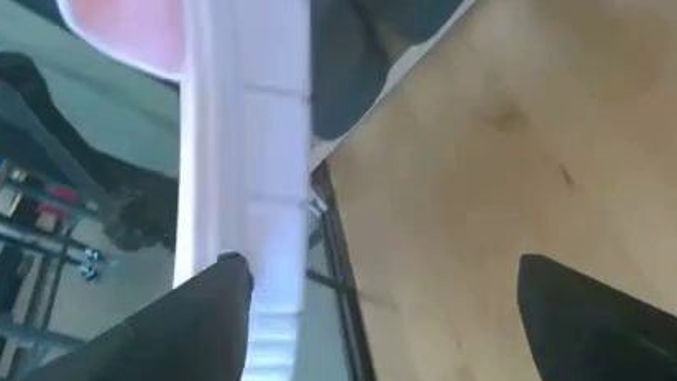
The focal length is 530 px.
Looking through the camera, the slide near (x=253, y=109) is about 12.2 cm away.
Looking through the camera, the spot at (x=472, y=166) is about 48.1 cm away.
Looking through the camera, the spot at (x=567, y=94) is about 42.9 cm away.
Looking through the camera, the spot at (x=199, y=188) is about 11.9 cm away.
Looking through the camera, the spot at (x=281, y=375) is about 12.3 cm away.
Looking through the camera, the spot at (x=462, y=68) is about 55.0 cm away.
